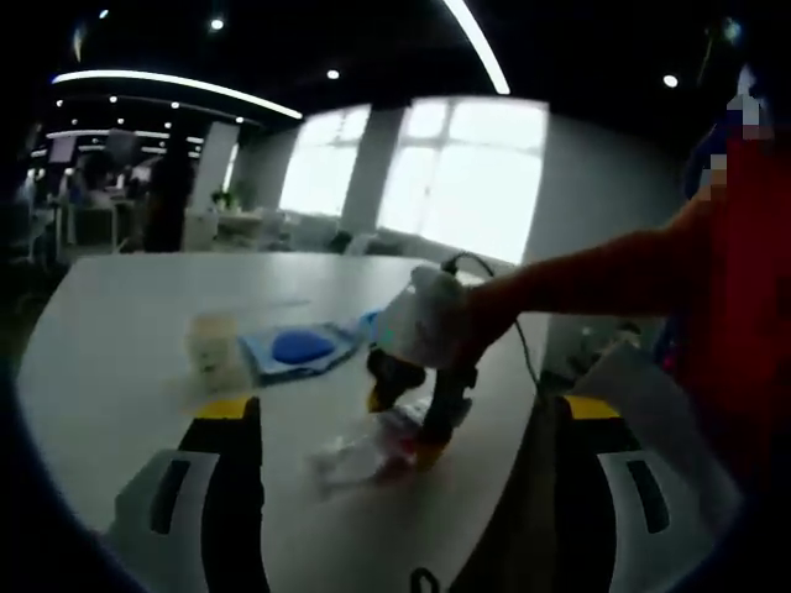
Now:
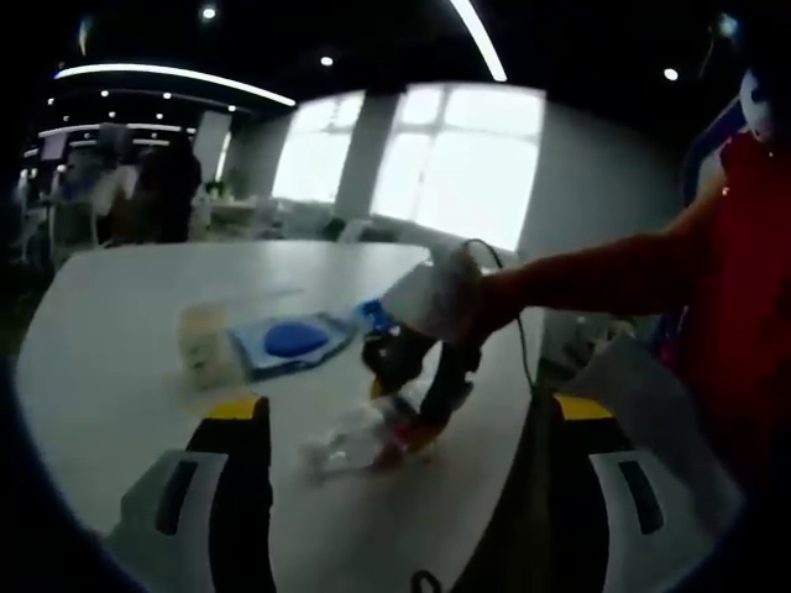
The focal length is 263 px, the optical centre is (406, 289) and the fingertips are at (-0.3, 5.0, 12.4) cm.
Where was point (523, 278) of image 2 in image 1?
[517, 283]
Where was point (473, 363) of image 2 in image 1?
[471, 379]
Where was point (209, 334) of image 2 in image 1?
[219, 340]
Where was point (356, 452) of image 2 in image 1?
[361, 462]
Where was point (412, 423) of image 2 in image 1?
[416, 435]
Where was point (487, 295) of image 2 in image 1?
[478, 308]
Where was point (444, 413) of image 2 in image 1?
[446, 429]
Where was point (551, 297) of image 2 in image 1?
[549, 300]
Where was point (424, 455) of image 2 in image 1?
[427, 466]
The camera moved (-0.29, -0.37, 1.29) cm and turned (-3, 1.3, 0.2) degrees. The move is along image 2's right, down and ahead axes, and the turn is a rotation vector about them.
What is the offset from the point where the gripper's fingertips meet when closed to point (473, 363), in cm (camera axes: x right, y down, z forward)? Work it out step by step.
In image 1: (471, 379)
Lens distortion: small
Without the rotation = (471, 379) rotated by (3, -1.3, -0.2) degrees = (464, 363)
Shift in x = 464 − 473 = -9 px, too small to triangulate
Estimated depth ≈ 22.4 cm
Right of the camera ≈ 6.1 cm
Down from the camera ≈ 6.6 cm
From the fingertips = (right, down, depth) − fingertips = (6.1, 6.6, 22.4) − (-0.3, 5.0, 12.4) = (6.4, 1.6, 10.0) cm
Would closing now pinch that exact spot? no
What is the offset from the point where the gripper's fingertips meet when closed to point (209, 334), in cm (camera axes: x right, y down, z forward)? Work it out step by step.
In image 1: (219, 340)
Lens distortion: too large to triangulate
Estimated depth ≈ 22.3 cm
Right of the camera ≈ -21.3 cm
Down from the camera ≈ 4.8 cm
From the fingertips = (right, down, depth) − fingertips = (-21.3, 4.8, 22.3) − (-0.3, 5.0, 12.4) = (-21.0, -0.2, 9.9) cm
Would closing now pinch that exact spot? no
